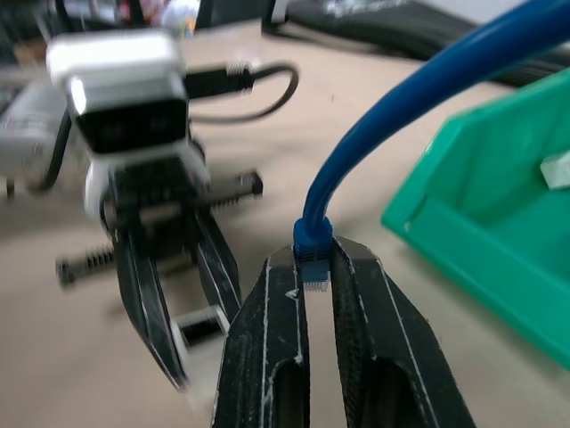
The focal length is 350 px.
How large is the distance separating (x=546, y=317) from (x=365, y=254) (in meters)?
0.10

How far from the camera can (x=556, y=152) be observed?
0.22 meters

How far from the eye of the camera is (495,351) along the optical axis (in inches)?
5.96

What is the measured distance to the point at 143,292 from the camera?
0.14m

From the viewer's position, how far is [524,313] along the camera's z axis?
13.3 centimetres

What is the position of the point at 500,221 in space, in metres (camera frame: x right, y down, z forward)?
(0.135, 0.005, 0.213)

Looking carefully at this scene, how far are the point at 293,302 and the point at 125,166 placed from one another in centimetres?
11.4

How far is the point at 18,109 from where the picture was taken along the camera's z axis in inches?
7.85

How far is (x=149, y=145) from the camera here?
0.482 ft

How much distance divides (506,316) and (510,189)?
0.396 ft

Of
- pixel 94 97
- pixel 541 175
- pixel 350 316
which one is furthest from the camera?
pixel 541 175

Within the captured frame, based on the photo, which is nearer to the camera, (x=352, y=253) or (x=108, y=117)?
(x=352, y=253)

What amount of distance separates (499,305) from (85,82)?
178 millimetres

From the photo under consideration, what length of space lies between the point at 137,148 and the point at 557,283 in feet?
0.56

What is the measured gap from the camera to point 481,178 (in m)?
0.20

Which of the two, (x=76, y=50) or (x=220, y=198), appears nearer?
(x=76, y=50)

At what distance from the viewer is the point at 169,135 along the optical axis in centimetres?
14.8

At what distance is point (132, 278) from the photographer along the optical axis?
14.1 cm

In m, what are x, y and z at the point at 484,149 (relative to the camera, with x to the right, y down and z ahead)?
(0.108, -0.034, 0.184)

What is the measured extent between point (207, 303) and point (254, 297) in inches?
4.67

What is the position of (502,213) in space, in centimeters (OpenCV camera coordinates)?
(14.0, 0.0, 21.8)

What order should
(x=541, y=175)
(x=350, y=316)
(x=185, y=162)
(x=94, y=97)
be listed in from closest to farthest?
(x=350, y=316) → (x=94, y=97) → (x=185, y=162) → (x=541, y=175)

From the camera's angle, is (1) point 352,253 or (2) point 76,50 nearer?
(1) point 352,253
